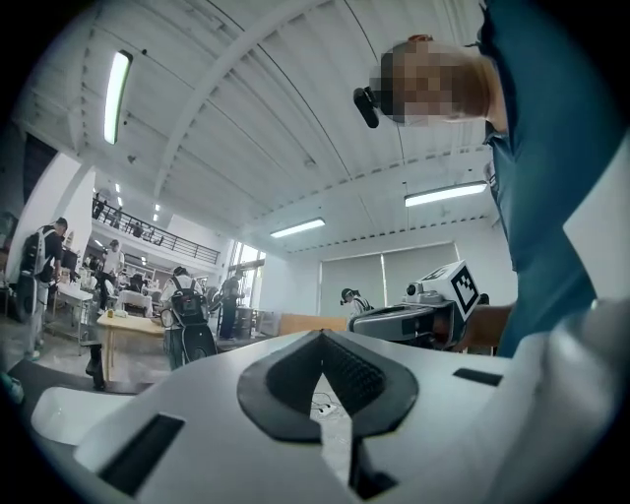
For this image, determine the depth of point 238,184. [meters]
1.98 m
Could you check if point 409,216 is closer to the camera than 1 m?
no
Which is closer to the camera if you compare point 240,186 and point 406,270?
point 240,186
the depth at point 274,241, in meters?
3.94 m
